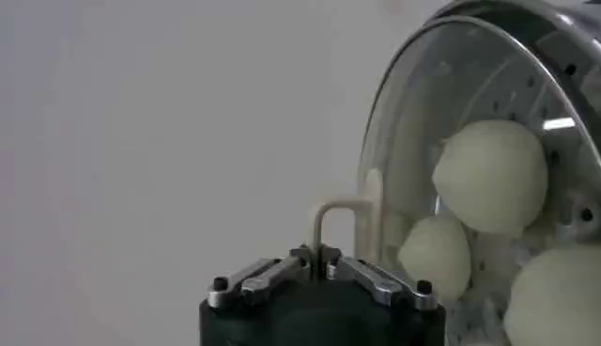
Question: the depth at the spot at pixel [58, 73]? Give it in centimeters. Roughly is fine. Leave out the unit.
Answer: 49

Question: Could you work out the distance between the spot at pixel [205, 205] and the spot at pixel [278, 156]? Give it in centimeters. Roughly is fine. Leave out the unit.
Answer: 14

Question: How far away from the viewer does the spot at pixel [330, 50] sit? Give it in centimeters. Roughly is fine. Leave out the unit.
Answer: 50

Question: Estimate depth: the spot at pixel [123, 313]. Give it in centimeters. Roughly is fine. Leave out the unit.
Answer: 50

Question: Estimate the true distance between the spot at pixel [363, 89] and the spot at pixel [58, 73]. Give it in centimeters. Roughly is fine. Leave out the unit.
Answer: 49

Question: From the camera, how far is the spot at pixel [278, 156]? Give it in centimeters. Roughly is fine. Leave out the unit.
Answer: 50

